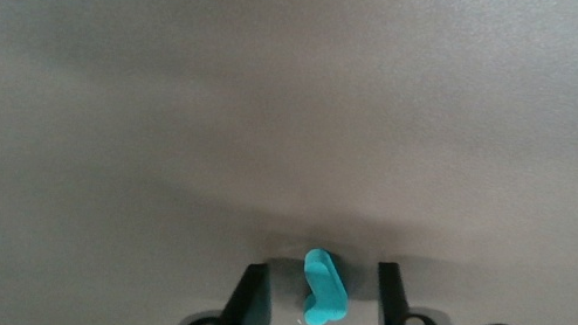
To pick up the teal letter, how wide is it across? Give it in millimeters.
13 mm
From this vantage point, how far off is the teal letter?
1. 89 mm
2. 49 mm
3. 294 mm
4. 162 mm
4. 162 mm
